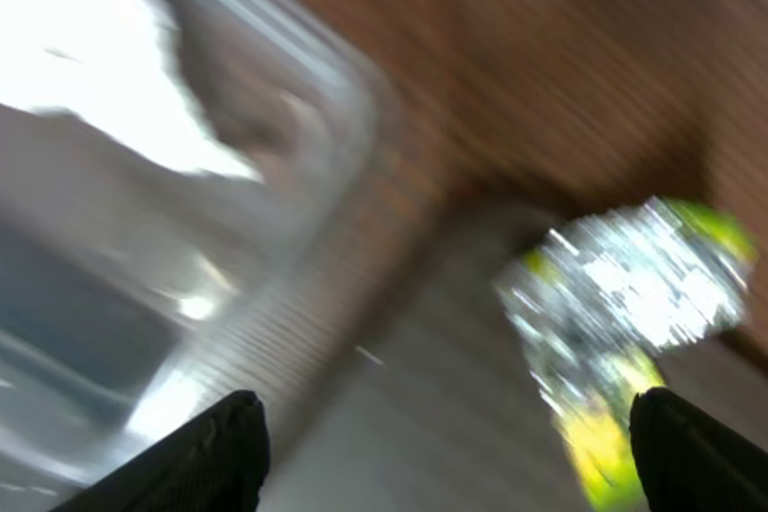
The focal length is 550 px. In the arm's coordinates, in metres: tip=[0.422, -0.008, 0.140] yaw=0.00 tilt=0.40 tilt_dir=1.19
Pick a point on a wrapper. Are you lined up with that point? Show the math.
Wrapper: pixel (629, 286)
Where the gripper would land: (392, 273)
Offset right in the picture ≈ 0.094 m
Offset up in the picture ≈ -0.001 m
Picture right, in the arm's axes = (cos(yaw), sin(yaw)) = (cos(0.00), sin(0.00)) = (1.000, 0.000)
Picture up, in the arm's axes = (-sin(yaw), cos(yaw)) = (0.000, 1.000)
Move = offset right × picture right + offset up × picture up = 0.094 × (1.000, 0.000) + (-0.001) × (0.000, 1.000) = (0.094, -0.001) m
Goal = tip + move = (0.422, -0.008) + (0.094, -0.001) = (0.516, -0.009) m
Distance to move = √(0.094² + (-0.001)²) = 0.094 m
Lined up (within 0.02 m)? 0.094 ≥ 0.02, so no
